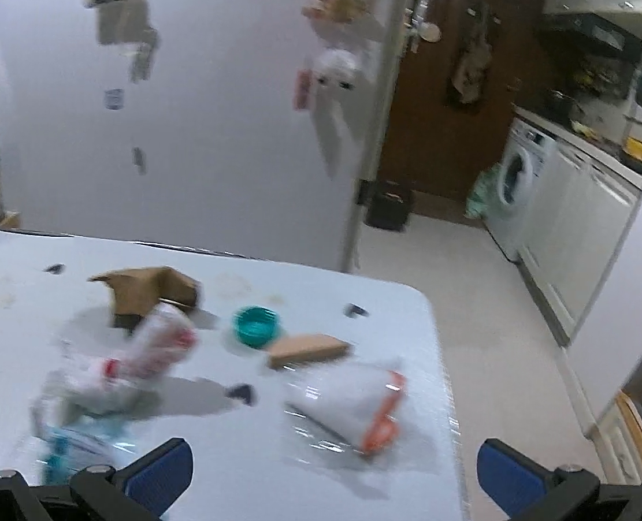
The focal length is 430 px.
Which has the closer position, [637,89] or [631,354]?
[631,354]

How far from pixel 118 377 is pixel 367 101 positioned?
84.5cm

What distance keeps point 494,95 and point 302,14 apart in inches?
92.82

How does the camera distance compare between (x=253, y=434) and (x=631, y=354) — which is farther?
(x=631, y=354)

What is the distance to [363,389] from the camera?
0.356 meters

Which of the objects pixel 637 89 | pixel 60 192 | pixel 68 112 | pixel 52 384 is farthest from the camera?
pixel 637 89

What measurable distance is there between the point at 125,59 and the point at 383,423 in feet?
3.497

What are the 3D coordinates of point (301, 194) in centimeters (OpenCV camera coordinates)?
(-5.1, -17.0, 110.9)

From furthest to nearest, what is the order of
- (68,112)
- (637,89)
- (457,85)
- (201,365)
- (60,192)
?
1. (457,85)
2. (637,89)
3. (60,192)
4. (68,112)
5. (201,365)

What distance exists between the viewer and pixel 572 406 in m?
1.465

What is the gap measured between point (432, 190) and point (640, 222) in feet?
6.400

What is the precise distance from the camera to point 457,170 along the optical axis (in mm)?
3069

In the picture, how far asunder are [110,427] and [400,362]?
0.308 meters

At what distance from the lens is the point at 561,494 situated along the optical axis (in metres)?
0.071

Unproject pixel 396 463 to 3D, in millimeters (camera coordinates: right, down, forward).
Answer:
(66, 175, 342)

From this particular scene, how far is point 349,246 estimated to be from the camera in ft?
3.908

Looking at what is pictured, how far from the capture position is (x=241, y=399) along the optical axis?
38.5 centimetres

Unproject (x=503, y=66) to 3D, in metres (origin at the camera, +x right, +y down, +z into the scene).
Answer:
(1.249, -1.436, 2.664)

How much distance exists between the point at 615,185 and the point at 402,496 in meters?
1.756

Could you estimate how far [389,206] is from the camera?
253.4 cm

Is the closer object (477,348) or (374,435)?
(374,435)

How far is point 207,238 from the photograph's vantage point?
1.185 meters

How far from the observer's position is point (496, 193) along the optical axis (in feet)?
9.101
